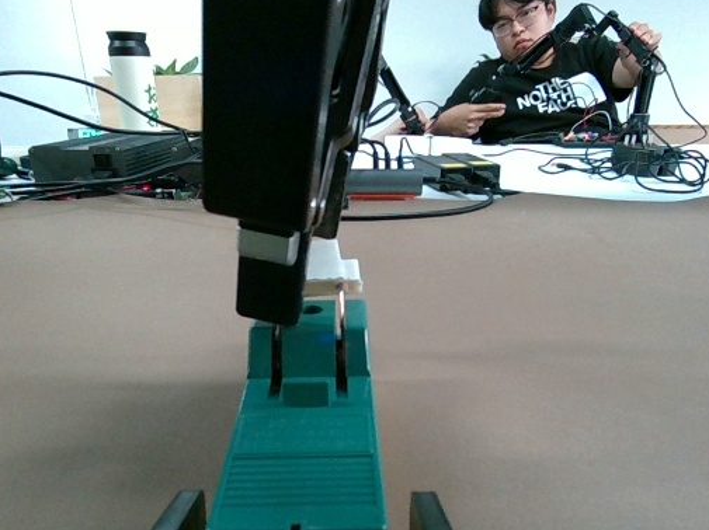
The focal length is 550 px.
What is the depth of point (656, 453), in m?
0.198
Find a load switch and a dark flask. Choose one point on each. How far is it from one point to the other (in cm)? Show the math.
Load switch: at (301, 477), depth ≈ 14.2 cm
Dark flask: at (128, 75), depth ≈ 94.2 cm
Offset across the image ≈ 62.0 cm
Depth offset = 94.2 − 14.2 = 80.0 cm
Distance = √(offset across the image² + depth offset²) = √(62.0² + 80.0²) = 101.2 cm
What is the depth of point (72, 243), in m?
0.458
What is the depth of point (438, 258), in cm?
42.1
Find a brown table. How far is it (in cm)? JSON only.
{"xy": [629, 386], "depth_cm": 24.2}
